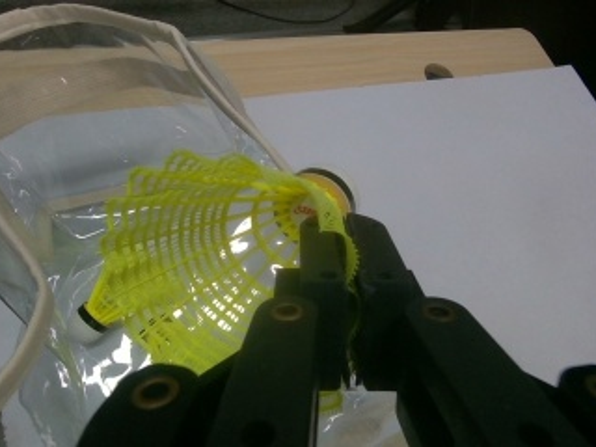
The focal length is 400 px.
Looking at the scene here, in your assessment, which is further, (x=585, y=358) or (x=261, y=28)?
(x=261, y=28)

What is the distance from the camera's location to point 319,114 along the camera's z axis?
45.7cm

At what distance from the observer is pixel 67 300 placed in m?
0.313

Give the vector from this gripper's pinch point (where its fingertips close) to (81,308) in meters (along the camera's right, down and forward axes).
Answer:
(-0.173, 0.057, 0.188)

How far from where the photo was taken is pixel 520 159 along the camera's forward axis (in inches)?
20.63

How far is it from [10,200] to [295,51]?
1.237ft

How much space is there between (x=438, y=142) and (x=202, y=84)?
0.368m

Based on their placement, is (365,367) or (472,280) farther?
(472,280)

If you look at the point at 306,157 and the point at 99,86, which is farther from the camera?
the point at 306,157

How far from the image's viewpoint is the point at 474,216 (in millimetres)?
463

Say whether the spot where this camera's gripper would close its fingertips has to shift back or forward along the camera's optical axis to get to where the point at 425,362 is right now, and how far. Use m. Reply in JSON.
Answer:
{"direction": "back", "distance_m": 0.048}

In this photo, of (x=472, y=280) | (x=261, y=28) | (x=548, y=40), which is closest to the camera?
(x=472, y=280)

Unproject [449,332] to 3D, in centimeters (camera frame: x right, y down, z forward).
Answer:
(2.6, 1.8, 6.8)

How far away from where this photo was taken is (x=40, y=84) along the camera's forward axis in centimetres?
26.4

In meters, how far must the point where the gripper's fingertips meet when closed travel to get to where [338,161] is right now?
0.338

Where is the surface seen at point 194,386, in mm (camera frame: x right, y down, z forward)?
(-15, 24, 59)

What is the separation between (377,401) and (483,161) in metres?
0.324

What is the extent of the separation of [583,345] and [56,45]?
55.9 cm

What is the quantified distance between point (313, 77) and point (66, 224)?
1.095 ft

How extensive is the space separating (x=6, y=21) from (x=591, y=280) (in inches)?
23.88

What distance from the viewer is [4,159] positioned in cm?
28.5

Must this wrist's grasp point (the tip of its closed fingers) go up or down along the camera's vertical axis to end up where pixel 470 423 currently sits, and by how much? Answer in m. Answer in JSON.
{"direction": "down", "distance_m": 0.019}

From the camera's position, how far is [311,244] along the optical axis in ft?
0.335

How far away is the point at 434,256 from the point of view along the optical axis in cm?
42.7

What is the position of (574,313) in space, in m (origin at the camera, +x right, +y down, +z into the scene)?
(0.311, 0.102, 0.449)

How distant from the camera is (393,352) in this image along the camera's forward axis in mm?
81

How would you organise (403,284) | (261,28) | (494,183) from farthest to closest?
1. (261,28)
2. (494,183)
3. (403,284)
